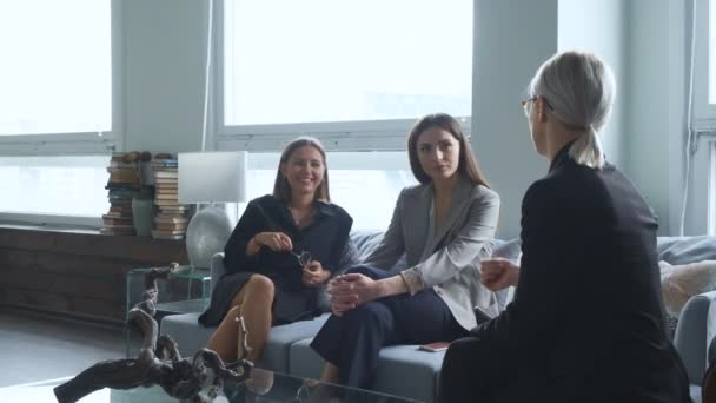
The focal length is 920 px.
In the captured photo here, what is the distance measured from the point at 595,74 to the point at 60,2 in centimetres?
620

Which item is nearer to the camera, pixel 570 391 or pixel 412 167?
pixel 570 391

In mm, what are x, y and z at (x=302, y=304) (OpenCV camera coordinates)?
(-256, 472, 4223)

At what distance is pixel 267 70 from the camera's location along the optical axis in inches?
237

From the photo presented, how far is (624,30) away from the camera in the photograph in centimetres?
451

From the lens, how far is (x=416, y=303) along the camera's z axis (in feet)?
11.9

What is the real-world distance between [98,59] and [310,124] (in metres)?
2.37

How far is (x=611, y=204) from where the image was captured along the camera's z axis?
2.13 metres

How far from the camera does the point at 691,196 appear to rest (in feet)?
14.3

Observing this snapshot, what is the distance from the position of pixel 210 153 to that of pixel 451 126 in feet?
5.86

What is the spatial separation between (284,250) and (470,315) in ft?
3.23

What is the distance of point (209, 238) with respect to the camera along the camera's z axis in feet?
17.5

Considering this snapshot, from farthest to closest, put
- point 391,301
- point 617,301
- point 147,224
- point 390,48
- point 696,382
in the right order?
point 147,224 → point 390,48 → point 391,301 → point 696,382 → point 617,301

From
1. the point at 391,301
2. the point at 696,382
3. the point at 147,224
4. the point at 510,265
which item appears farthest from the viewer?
the point at 147,224

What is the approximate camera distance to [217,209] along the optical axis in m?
5.48

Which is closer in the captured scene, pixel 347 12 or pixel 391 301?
pixel 391 301

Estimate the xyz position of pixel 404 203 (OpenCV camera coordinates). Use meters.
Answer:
(0.20, 0.01, 4.02)

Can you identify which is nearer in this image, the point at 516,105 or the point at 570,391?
the point at 570,391

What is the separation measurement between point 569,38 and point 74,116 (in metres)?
4.53

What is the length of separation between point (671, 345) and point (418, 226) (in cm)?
183

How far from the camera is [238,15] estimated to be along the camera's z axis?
243 inches

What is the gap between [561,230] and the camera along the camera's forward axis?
212 centimetres

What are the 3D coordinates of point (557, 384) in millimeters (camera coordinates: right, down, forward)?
(465, 426, 2148)
